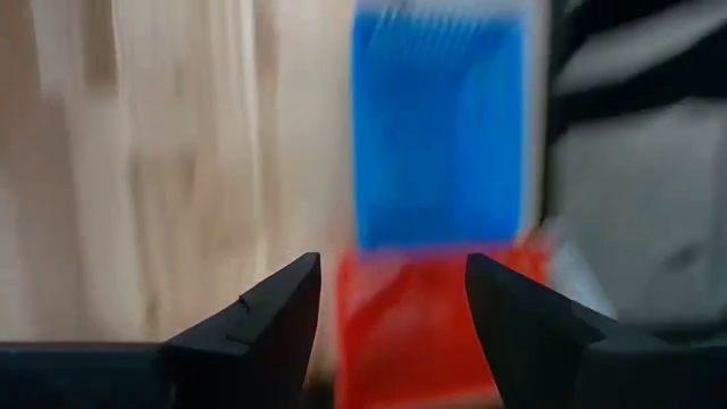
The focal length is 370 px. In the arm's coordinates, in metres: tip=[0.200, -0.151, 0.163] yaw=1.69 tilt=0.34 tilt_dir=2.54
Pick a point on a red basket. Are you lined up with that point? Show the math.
Red basket: pixel (412, 362)
Where the gripper would land: (323, 209)
Gap right in the picture ≈ 0.074 m
Gap up in the picture ≈ -0.138 m
Picture right, in the arm's axes = (cos(yaw), sin(yaw)) = (cos(1.69), sin(1.69)) = (-0.119, 0.993)
Picture up, in the arm's axes = (-sin(yaw), cos(yaw)) = (-0.993, -0.119)
Move = gap right × picture right + gap up × picture up = 0.074 × (-0.119, 0.993) + (-0.138) × (-0.993, -0.119) = (0.128, 0.090) m
New position = tip + move = (0.200, -0.151) + (0.128, 0.090) = (0.328, -0.061) m
Distance to move = √(0.128² + 0.090²) = 0.156 m
Lined up (within 0.02 m)? 0.156 ≥ 0.02, so no
